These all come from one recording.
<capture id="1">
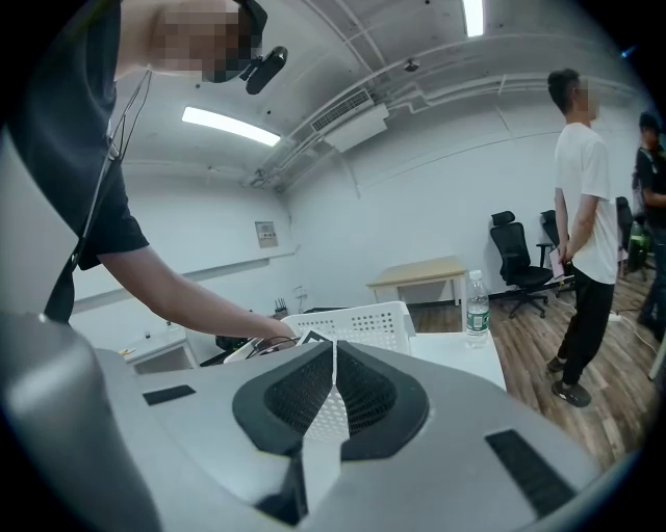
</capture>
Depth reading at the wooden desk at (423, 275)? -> 1.43 m
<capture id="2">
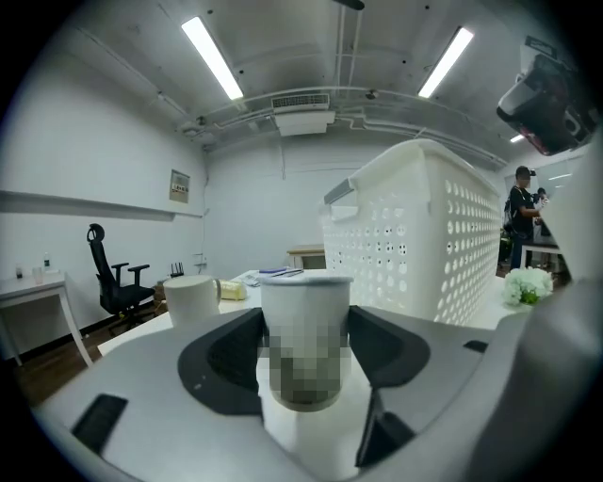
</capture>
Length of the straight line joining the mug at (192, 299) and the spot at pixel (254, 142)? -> 3.42 m
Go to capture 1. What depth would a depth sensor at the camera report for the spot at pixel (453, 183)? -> 1.78 m
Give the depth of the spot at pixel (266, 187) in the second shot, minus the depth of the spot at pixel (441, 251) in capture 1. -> 0.56 m
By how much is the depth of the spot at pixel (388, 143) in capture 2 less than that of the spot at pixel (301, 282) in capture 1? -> 1.33 m
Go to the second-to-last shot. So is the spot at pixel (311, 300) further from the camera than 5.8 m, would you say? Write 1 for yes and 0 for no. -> 0
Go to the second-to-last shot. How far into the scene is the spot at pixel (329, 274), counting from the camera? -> 3.33 m
